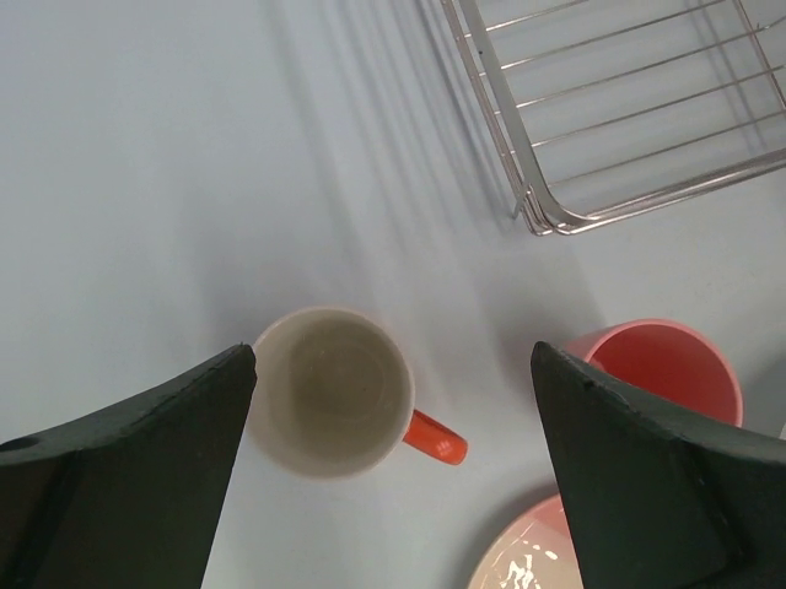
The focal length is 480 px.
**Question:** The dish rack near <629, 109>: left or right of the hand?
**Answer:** right

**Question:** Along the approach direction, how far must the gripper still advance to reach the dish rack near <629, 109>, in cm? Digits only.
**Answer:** 24.1

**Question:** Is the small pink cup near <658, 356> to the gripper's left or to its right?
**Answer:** right

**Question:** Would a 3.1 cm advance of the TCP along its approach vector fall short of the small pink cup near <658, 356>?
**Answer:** Yes

